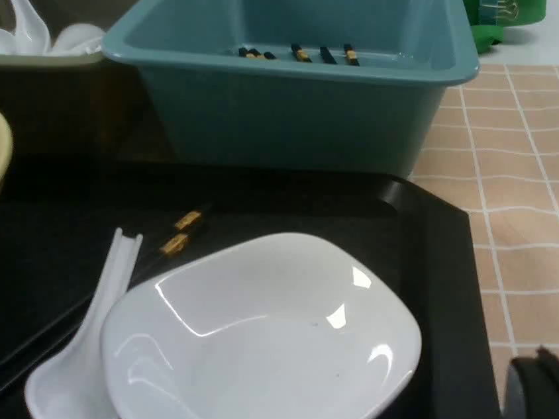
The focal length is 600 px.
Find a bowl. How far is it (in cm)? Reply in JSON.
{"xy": [262, 340], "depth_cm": 28.9}
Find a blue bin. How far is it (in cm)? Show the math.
Pixel: (253, 112)
Edges: (146, 85), (448, 85)
Apparent span = 448 - 146 = 302 px
True span ≈ 18.1 cm
Depth = focal length × true span / apparent span = 600 × 18.1 / 302 = 36.0 cm
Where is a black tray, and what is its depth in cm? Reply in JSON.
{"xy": [8, 309], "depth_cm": 31.3}
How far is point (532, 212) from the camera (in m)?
0.391
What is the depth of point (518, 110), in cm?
50.9
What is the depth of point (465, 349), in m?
0.264
